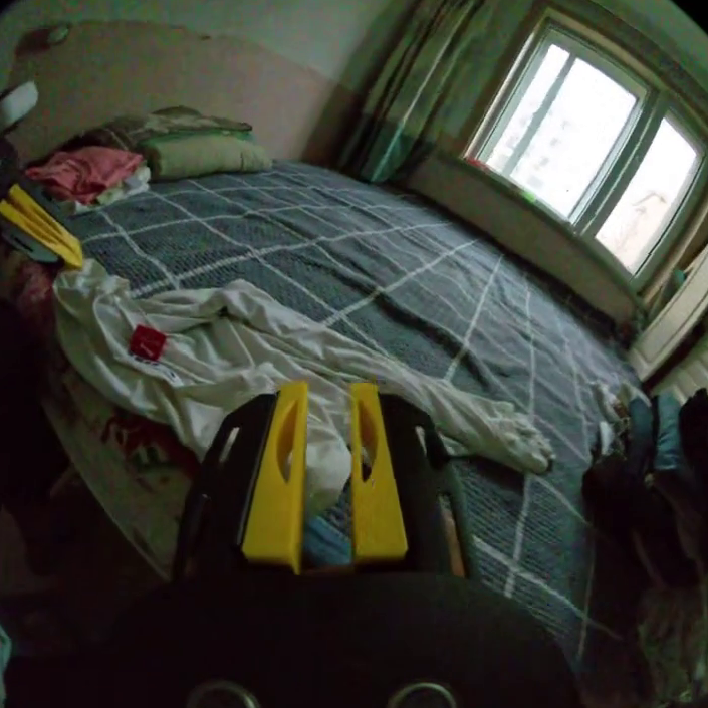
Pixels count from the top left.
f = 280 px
Point [415, 245] or point [359, 186], which one's closer?
[1] point [359, 186]
[2] point [415, 245]
Answer: 2
Which sits in front relative to the camera, point [278, 277] or point [413, 640]?
[1] point [278, 277]
[2] point [413, 640]
Answer: 2
Which object, point [312, 174] or point [225, 249], has more distance to the camera?
[1] point [225, 249]
[2] point [312, 174]
Answer: 2
Checking: how far is point [312, 174] from point [415, 245]?
[1] 0.734 m
[2] 1.556 m
Answer: 1
